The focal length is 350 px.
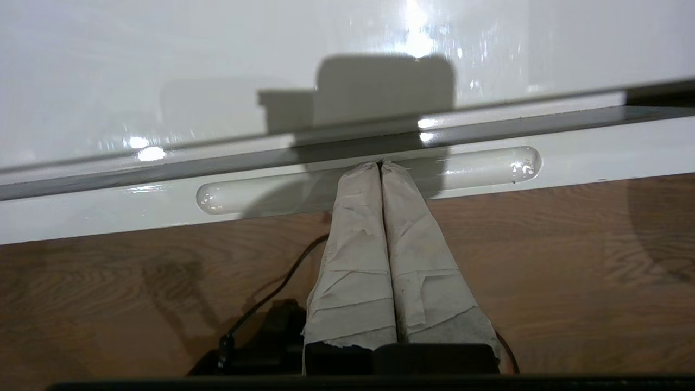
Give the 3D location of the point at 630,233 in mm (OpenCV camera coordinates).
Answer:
(559, 75, 685)

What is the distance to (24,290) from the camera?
885 mm

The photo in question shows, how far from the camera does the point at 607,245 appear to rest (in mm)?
696

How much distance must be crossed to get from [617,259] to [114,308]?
115.7 cm

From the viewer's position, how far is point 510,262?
72.6cm

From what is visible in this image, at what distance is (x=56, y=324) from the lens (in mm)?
903

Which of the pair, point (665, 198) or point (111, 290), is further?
point (111, 290)

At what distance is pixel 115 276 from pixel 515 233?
3.043 ft

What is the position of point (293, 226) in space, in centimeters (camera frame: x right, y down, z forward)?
(-12.1, 6.6, 75.9)

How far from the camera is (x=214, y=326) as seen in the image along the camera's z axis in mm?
851

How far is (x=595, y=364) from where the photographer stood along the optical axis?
770mm

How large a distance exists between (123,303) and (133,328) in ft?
0.232

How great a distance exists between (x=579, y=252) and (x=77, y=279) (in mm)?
1159

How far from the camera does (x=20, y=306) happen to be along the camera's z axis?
90.0 centimetres

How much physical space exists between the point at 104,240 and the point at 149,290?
158mm

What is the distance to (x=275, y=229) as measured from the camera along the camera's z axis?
765 mm

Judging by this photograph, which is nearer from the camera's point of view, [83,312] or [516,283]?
[516,283]

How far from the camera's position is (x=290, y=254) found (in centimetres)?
77.7

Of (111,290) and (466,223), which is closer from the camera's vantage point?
(466,223)

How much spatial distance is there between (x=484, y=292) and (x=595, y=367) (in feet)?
1.038

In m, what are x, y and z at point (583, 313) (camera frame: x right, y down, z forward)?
(0.504, 0.252, 0.741)
